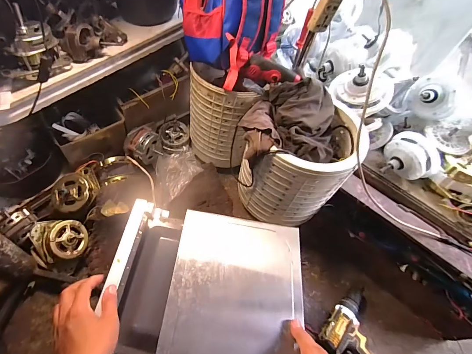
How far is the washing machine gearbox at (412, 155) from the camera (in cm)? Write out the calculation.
Edge pixels: (382, 155), (440, 155)
True size ~ 16.9 cm
Size in pixels = 440 - 382 = 58 px
Focal length ~ 280 px
Depth = focal length * true size / size in pixels = 280 * 16.9 / 58 = 81.6 cm
